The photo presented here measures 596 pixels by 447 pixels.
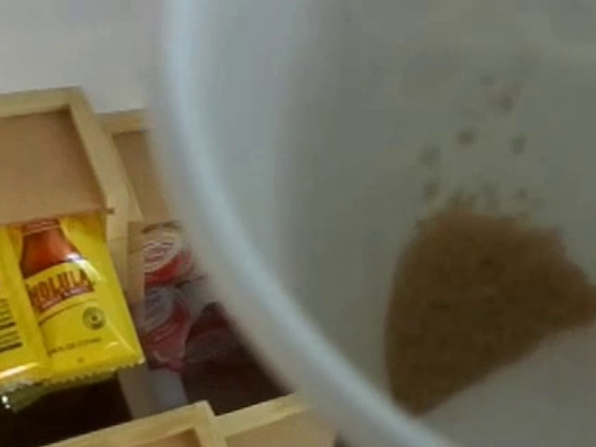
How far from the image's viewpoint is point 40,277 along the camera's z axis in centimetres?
36.0

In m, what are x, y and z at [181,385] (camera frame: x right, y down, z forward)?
(-0.056, 0.078, 0.486)

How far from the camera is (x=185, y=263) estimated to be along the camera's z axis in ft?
1.51

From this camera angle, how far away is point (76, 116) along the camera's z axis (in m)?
0.38

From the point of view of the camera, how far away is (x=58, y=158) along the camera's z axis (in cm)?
37.4

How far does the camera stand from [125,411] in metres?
0.40

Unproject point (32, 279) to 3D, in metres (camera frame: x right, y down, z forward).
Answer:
(-0.091, 0.020, 0.359)

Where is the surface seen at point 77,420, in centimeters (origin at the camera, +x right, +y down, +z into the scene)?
(-8.7, 7.8, 40.5)

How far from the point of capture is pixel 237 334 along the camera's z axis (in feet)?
1.61

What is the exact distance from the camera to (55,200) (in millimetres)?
366

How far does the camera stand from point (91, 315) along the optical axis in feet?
1.18

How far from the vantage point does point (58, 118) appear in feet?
1.25
